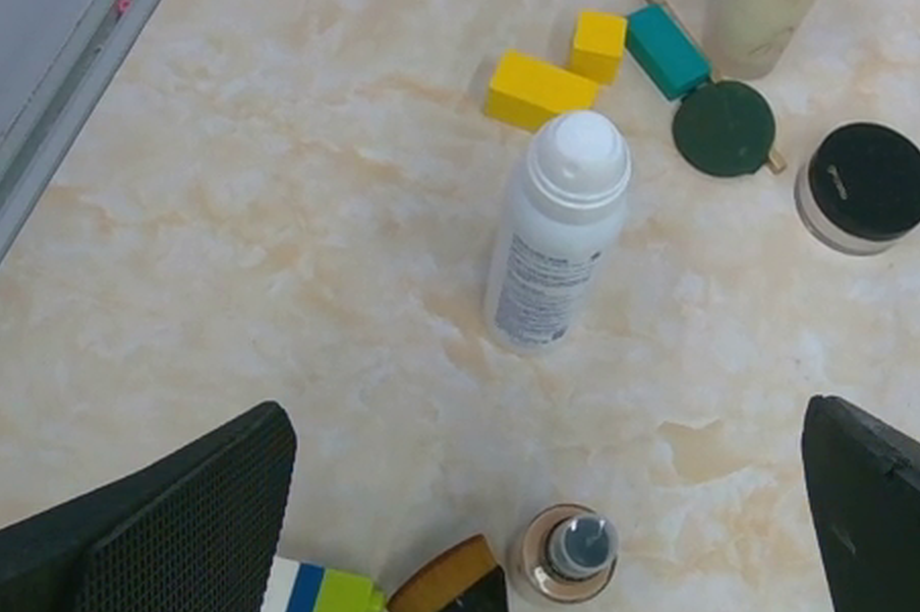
[request] Starting from the centre of the picture, which direction leads toward the dark green disc, right or left?
[reply] right
[request] Should I tell a person facing the camera to turn to their left from the black round compact to find the teal block @ column 666, row 47?
[reply] no
[request] If the robot must leave behind whichever item appears nearer the bottom of the photo, which of the white bottle @ column 554, row 230 or the small tan bottle @ column 566, row 552 does it take?
[reply] the white bottle
[request] If this photo were printed mirror-reversed across a two-page spread, which page would the dark green disc be on, left or right?
[reply] left
[request] To nest the small tan bottle @ column 566, row 552 onto the black round compact, which horizontal direction must the small tan bottle @ column 566, row 552 move as the camera sees it: right or left?
[reply] right
[request] Were both items moved onto the same ray from the camera without changing their distances, which would be the occluded one, the small tan bottle @ column 566, row 552 or the dark green disc?
[reply] the dark green disc
